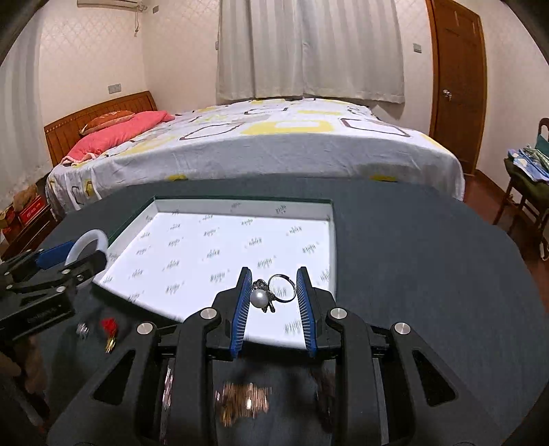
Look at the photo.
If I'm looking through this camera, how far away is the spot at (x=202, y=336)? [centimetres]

6.2 centimetres

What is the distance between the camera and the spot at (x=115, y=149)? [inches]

31.7 inches

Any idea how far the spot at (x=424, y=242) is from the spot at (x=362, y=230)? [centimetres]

10.2 centimetres

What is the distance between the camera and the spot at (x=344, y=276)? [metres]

0.228 metres

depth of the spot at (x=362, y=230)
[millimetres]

293 millimetres

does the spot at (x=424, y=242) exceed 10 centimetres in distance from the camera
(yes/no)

Yes

